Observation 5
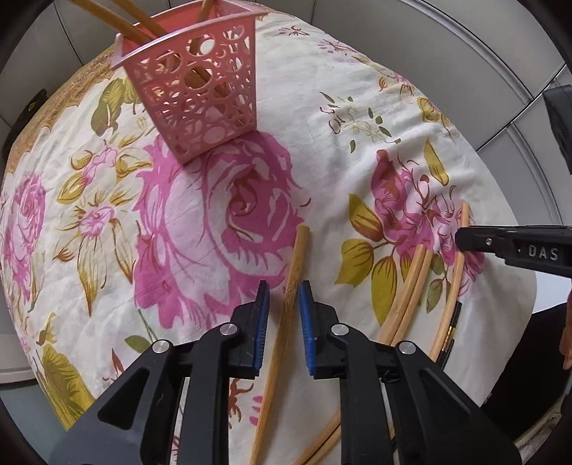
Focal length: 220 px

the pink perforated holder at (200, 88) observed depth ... 9.8 centimeters
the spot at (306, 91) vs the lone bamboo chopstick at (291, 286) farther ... the spot at (306, 91)
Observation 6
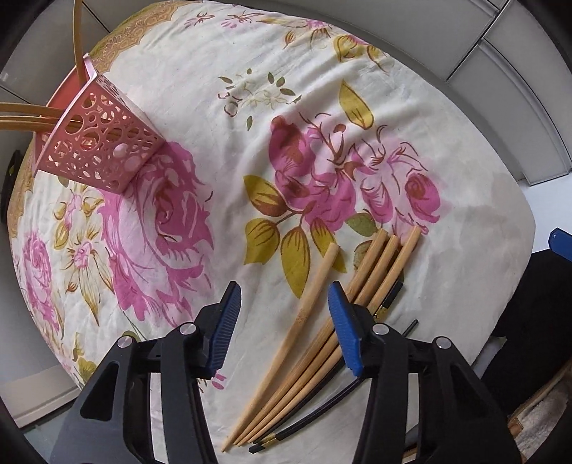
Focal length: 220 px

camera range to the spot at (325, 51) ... 15.6 centimeters
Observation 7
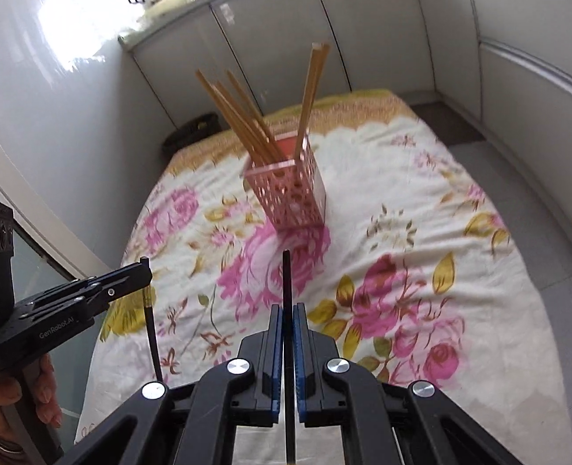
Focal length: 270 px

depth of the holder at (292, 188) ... 31.4 centimeters
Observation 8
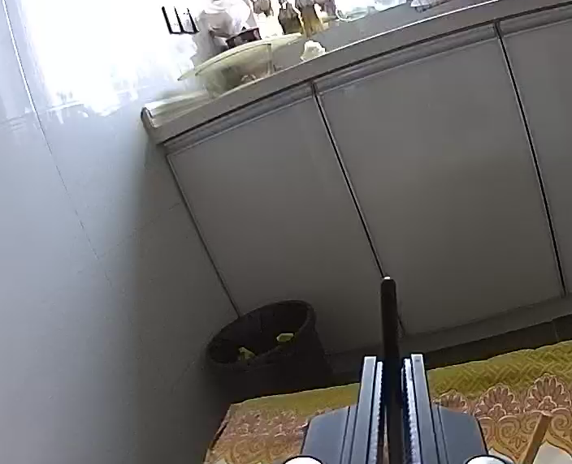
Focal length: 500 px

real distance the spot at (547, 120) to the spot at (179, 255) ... 86.6 centimeters
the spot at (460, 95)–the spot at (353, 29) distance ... 67.0 centimeters
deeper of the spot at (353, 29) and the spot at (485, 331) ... the spot at (353, 29)
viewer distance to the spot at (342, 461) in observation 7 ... 15.8 centimeters
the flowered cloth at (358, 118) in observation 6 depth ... 15.1 centimeters
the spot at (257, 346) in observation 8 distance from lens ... 117.7 centimeters
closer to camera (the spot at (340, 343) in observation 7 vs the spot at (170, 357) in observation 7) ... the spot at (340, 343) in observation 7
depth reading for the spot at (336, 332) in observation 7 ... 24.5 centimeters
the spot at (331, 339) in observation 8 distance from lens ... 125.0 centimeters
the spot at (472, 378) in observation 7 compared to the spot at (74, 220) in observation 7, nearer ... the spot at (472, 378) in observation 7
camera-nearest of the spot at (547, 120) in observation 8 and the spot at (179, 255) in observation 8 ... the spot at (547, 120) in observation 8
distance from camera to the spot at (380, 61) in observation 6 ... 15.2 centimeters
